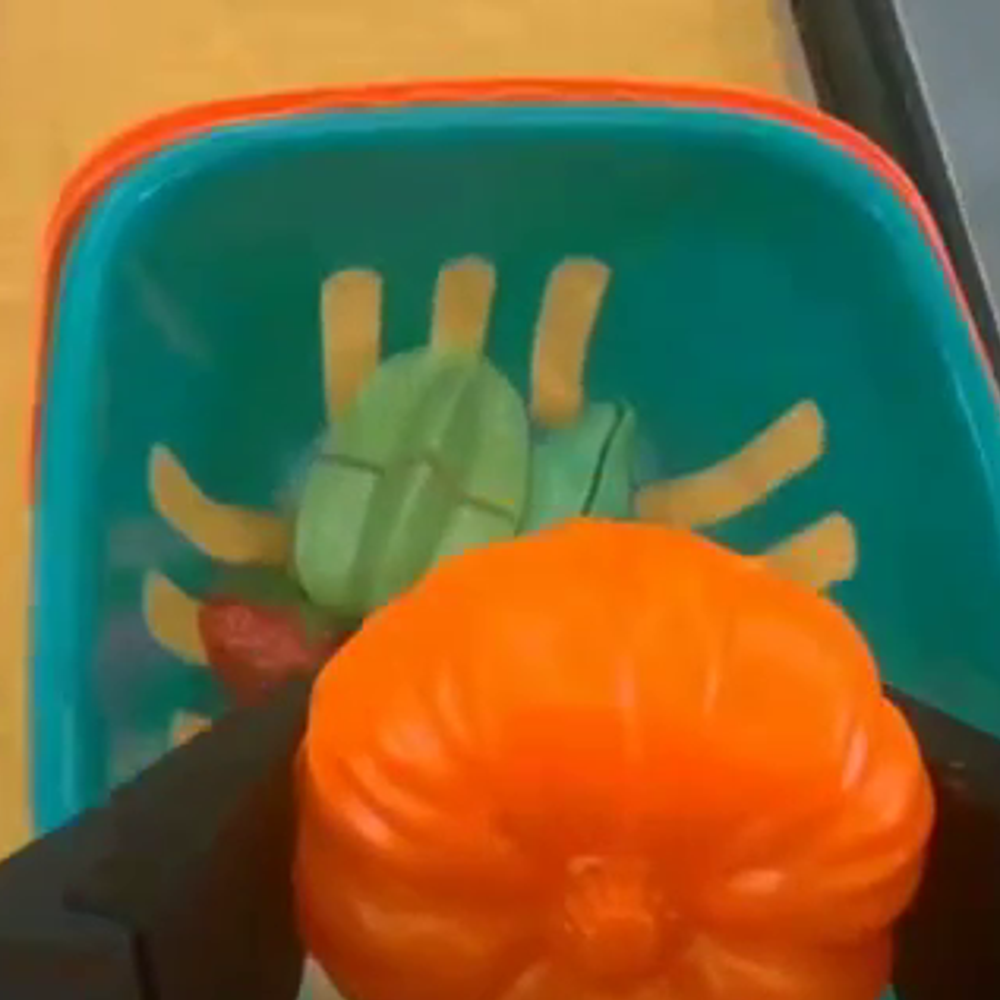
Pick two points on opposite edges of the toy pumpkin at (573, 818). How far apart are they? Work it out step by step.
Physical size ≈ 4.9 cm
Endpoints: (300, 770), (915, 878)
Apparent size = sqrt((915 - 300)^2 + (878 - 770)^2) = 624 px
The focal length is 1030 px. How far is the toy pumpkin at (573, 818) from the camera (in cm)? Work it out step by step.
Distance from the camera = focal length * physical size / apparent size = 1030 * 4.9 / 624 = 8.1 cm
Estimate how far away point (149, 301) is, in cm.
18.6
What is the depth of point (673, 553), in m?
0.09
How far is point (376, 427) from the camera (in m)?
0.24
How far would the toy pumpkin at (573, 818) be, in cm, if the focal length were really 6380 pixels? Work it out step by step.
Distance from the camera = focal length * physical size / apparent size = 6380 * 4.9 / 624 = 50.1 cm
